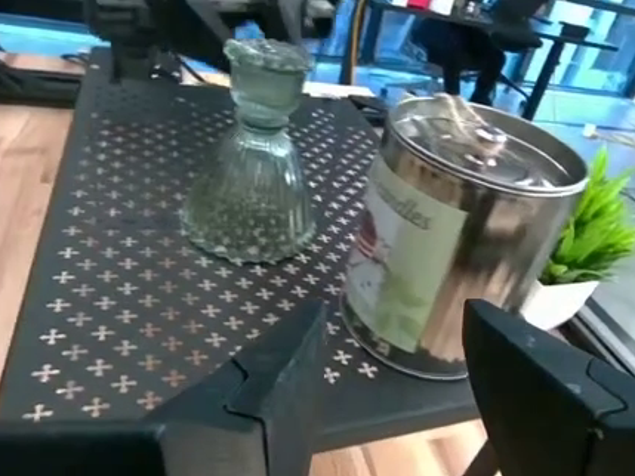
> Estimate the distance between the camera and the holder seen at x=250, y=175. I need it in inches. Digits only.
8.8
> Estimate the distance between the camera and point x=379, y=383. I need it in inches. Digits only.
7.4
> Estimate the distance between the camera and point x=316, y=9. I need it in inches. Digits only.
14.6
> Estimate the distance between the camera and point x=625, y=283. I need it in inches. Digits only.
80.9
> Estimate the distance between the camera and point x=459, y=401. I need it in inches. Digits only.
7.3
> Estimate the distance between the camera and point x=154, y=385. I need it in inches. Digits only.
6.8
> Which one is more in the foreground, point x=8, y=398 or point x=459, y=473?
point x=8, y=398
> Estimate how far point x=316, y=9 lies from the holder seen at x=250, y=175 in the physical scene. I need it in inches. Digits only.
8.3
